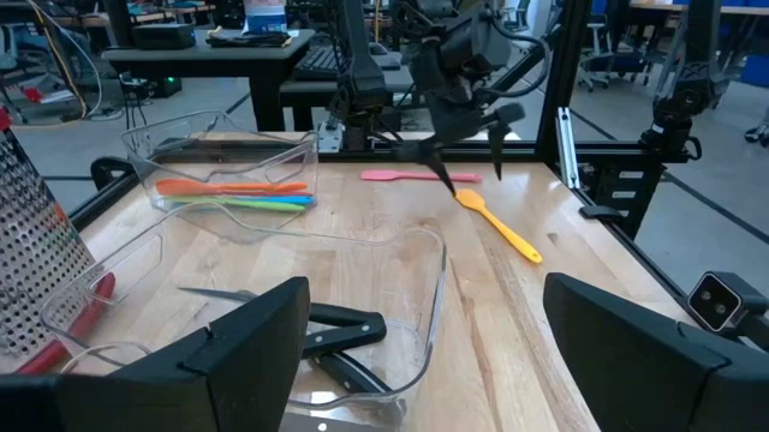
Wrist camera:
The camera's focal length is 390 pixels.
Query: how far r the fingers from the handle at x=517, y=240
Reply in plain English.
Result: About 41.0 cm straight-line.
